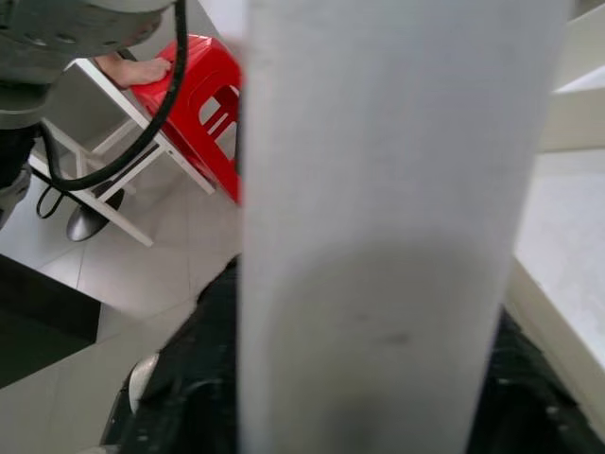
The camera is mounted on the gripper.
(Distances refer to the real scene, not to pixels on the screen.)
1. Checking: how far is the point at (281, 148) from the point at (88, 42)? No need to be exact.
Just about 134 millimeters.
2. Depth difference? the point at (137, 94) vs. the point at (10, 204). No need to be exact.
943 millimeters behind.
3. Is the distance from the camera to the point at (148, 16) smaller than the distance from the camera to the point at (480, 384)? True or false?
false
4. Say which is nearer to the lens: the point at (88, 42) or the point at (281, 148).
It's the point at (281, 148).
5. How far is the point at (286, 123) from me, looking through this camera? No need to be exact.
Close to 51 millimeters.
